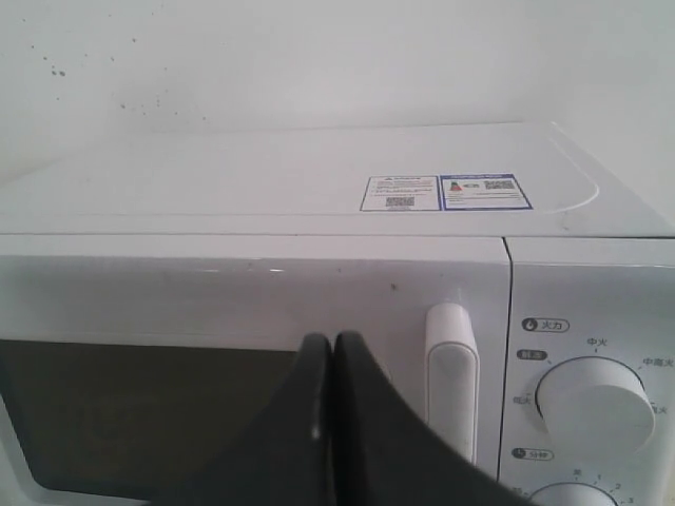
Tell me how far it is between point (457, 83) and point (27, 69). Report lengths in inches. 18.0in.
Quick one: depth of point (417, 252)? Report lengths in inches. 9.5in.
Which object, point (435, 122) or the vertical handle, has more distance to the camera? Point (435, 122).
